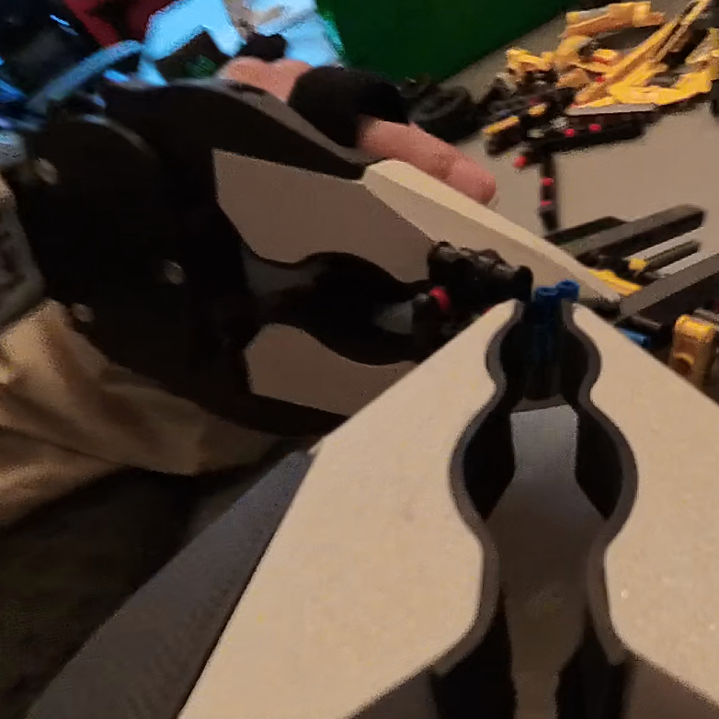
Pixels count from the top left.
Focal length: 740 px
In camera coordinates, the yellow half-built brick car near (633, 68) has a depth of 436mm.
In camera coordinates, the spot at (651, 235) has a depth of 220mm.
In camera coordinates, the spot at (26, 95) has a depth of 3876mm.
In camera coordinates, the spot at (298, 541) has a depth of 86mm.
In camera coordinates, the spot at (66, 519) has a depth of 356mm.
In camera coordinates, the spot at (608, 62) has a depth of 458mm.
